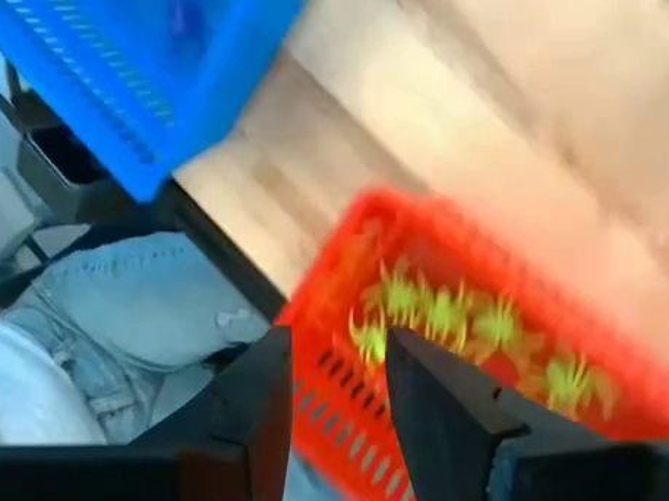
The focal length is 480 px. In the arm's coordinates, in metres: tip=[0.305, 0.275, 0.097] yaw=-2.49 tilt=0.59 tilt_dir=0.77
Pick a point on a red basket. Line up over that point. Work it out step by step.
Red basket: pixel (387, 229)
Spot straight below the gripper: (463, 228)
Error right in the image ~ -0.020 m
Error up in the image ~ 0.003 m
Image right, in the arm's axes = (cos(yaw), sin(yaw)) = (cos(-2.49), sin(-2.49)) = (-0.795, -0.606)
Image up, in the arm's axes = (-sin(yaw), cos(yaw)) = (0.606, -0.795)
Move = error right * image right + error up * image up = -0.020 * (-0.795, -0.606) + 0.003 * (0.606, -0.795) = (0.018, 0.010) m
New position = tip + move = (0.305, 0.275) + (0.018, 0.010) = (0.323, 0.285) m
Distance to move = sqrt(0.018**2 + 0.010**2) = 0.021 m
Lined up to begin with (within 0.02 m)? 0.021 >= 0.02, so no
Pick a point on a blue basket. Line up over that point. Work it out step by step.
Blue basket: pixel (147, 68)
Spot straight below the gripper: (463, 228)
Error right in the image ~ -0.165 m
Error up in the image ~ 0.053 m
Image right, in the arm's axes = (cos(yaw), sin(yaw)) = (cos(-2.49), sin(-2.49)) = (-0.795, -0.606)
Image up, in the arm's axes = (-sin(yaw), cos(yaw)) = (0.606, -0.795)
Move = error right * image right + error up * image up = -0.165 * (-0.795, -0.606) + 0.053 * (0.606, -0.795) = (0.163, 0.058) m
New position = tip + move = (0.305, 0.275) + (0.163, 0.058) = (0.468, 0.333) m
Distance to move = sqrt(0.163**2 + 0.058**2) = 0.173 m
Lined up to begin with (within 0.02 m)? 0.173 >= 0.02, so no
